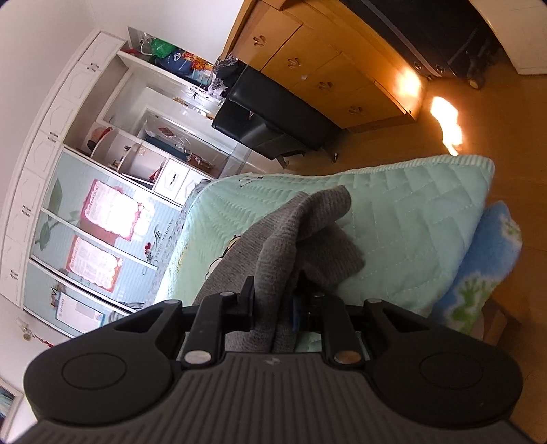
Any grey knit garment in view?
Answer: yes
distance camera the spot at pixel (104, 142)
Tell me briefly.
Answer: Close to 226.4 centimeters.
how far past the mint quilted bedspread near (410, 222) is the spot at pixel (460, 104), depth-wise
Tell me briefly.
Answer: 48.5 centimeters more distance.
